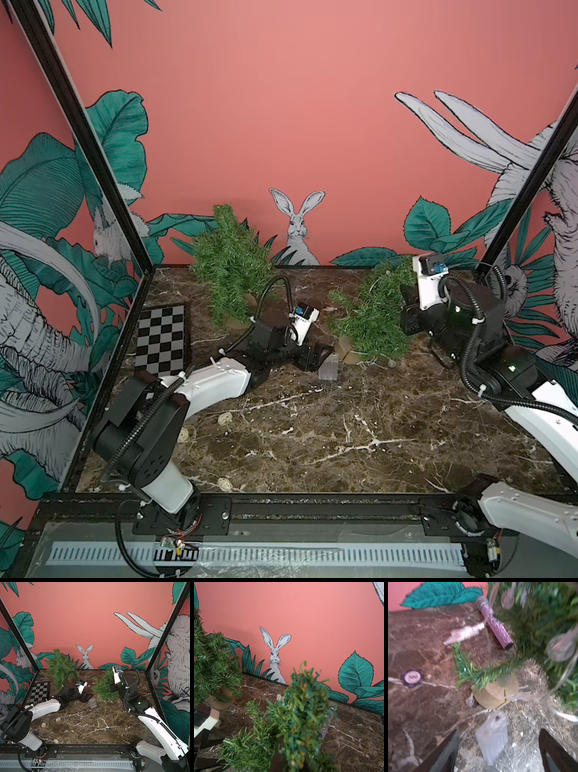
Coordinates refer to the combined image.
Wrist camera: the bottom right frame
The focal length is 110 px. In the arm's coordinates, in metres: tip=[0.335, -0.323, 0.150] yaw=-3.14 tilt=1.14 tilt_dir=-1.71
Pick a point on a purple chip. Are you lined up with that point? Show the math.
Purple chip: at (412, 678)
Going straight down, the gripper lands at: (476, 748)
Gap right in the image ~ -0.149 m
Gap up in the image ~ 0.111 m
Image right, in the arm's axes = (cos(yaw), sin(yaw)) = (cos(-3.14), sin(-3.14)) = (-1.000, -0.002)
Image up, in the arm's axes = (-sin(yaw), cos(yaw)) = (0.002, -1.000)
Move = gap right * image right + gap up * image up = -0.149 * (-1.000, -0.002) + 0.111 * (0.002, -1.000) = (0.149, -0.111) m
New position = tip + move = (0.335, -0.323) + (0.149, -0.111) = (0.484, -0.434) m
Length of the move = sqrt(0.149**2 + (-0.111)**2) = 0.186 m
Lined up (within 0.02 m)? 0.186 >= 0.02, so no
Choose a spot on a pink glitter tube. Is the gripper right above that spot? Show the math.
Pink glitter tube: at (495, 626)
Going straight down, the gripper lands at: (476, 748)
Gap right in the image ~ 0.020 m
Gap up in the image ~ 0.326 m
Image right, in the arm's axes = (cos(yaw), sin(yaw)) = (cos(-3.14), sin(-3.14)) = (-1.000, -0.002)
Image up, in the arm's axes = (-sin(yaw), cos(yaw)) = (0.002, -1.000)
Move = gap right * image right + gap up * image up = 0.020 * (-1.000, -0.002) + 0.326 * (0.002, -1.000) = (-0.019, -0.326) m
New position = tip + move = (0.335, -0.323) + (-0.019, -0.326) = (0.316, -0.649) m
Length of the move = sqrt((-0.019)**2 + (-0.326)**2) = 0.327 m
Lined up (within 0.02 m)? 0.327 >= 0.02, so no
